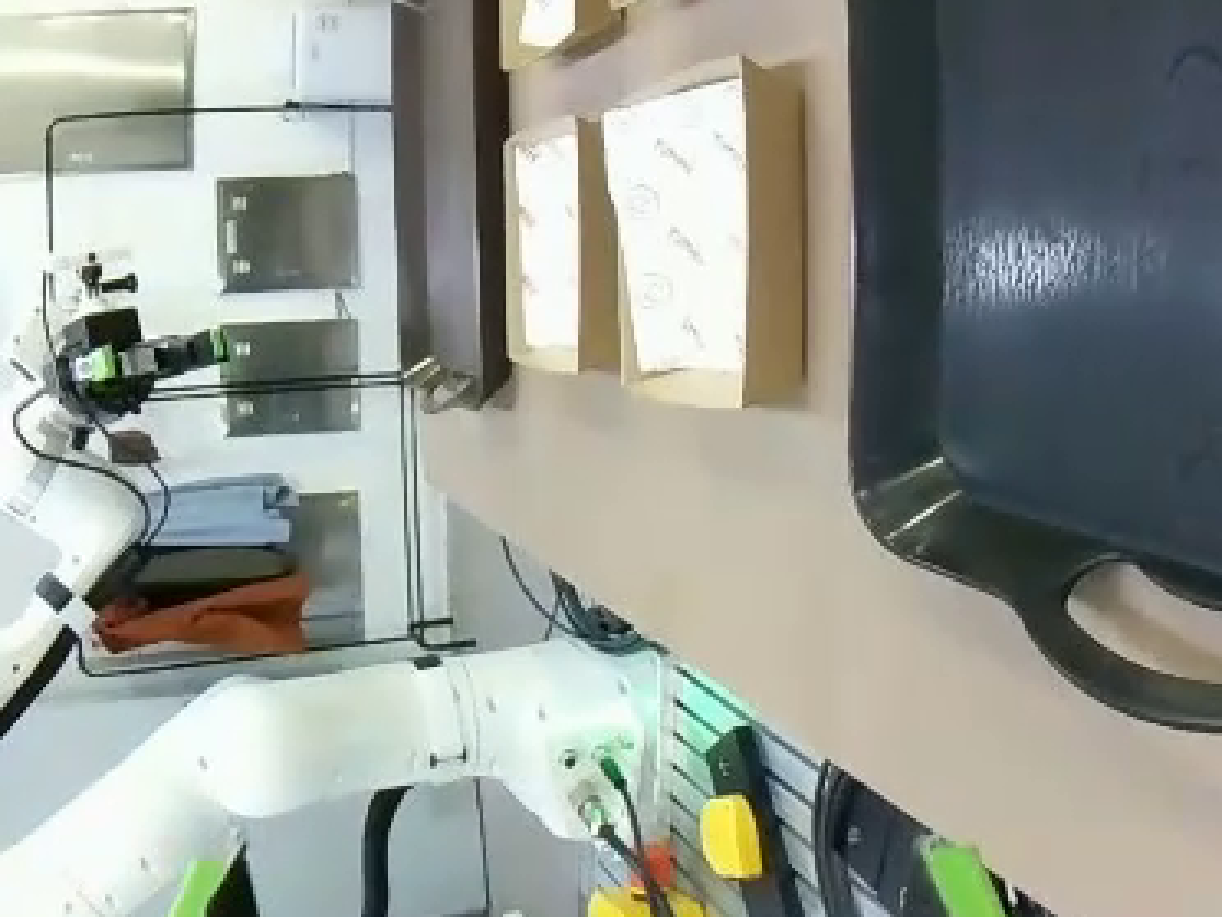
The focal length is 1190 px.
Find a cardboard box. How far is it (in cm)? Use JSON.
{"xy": [563, 241], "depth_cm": 68.9}
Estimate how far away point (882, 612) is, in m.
0.437
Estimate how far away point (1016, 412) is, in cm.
35.1
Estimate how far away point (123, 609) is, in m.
4.184
